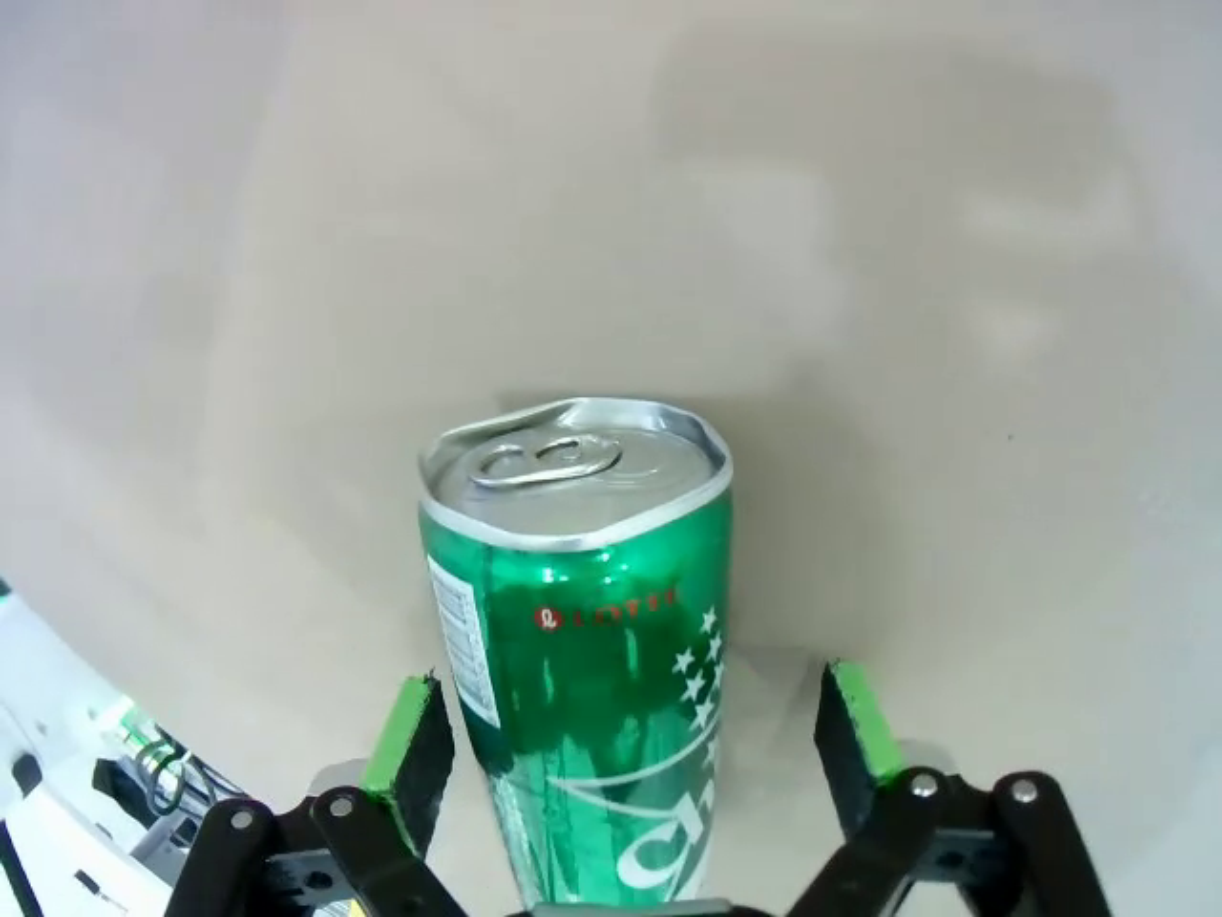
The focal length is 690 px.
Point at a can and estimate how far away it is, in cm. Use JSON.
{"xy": [575, 516], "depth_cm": 11.0}
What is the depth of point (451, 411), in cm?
15.0
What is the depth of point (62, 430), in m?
0.199
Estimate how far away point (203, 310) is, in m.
0.157
